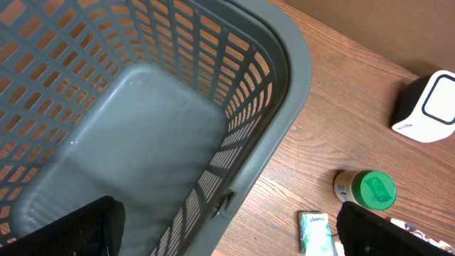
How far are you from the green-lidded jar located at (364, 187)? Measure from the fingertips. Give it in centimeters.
It measures 37.3cm.
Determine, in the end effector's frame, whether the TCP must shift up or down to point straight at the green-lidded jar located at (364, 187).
It's down.
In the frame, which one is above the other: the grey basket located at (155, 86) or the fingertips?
In the frame, the grey basket located at (155, 86) is above the fingertips.
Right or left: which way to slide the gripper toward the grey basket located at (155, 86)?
Confirmed: left.
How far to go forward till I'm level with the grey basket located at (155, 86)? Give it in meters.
Close to 0.355m.
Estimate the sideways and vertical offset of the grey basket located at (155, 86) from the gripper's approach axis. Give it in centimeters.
The gripper should go 13.8cm to the left and 4.8cm down.
